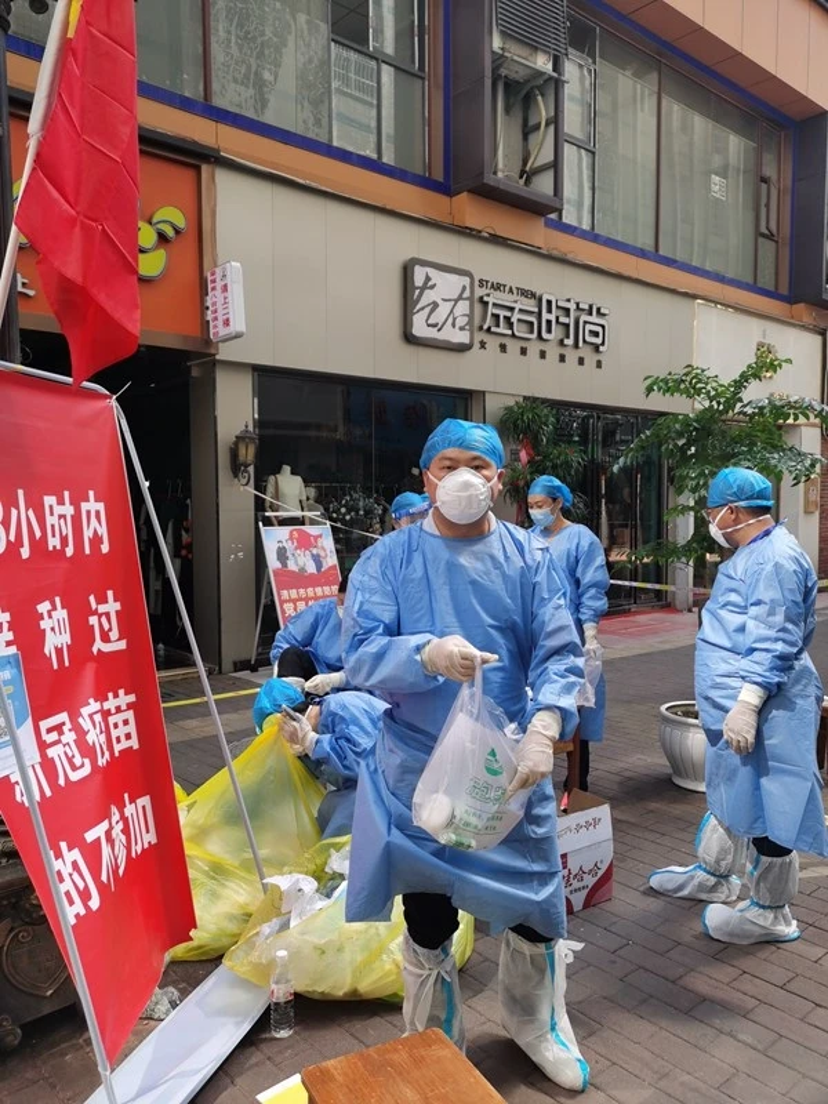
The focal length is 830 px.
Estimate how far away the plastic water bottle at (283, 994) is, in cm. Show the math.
Edges: (282, 949), (282, 1038)
Real size ≈ 29.0 cm
Size in pixels = 1038 − 949 = 89 px
Distance from the camera = focal length × real size ÷ size in pixels = 830 × 29.0 ÷ 89 = 270.4 cm
